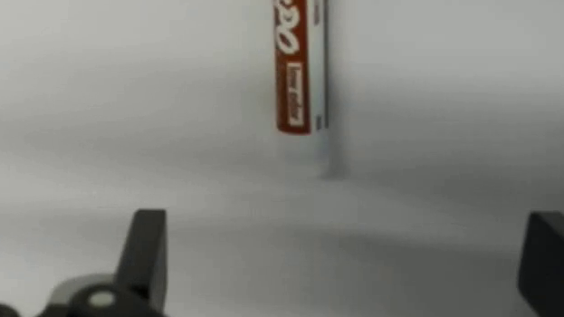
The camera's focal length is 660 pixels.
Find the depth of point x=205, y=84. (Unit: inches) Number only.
8.9

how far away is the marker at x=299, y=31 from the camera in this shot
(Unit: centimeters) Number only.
21.4

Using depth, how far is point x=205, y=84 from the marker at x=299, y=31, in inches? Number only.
1.5

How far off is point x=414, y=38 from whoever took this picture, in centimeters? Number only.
23.1

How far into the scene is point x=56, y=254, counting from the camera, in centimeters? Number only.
24.4

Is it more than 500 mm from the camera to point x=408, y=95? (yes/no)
No.

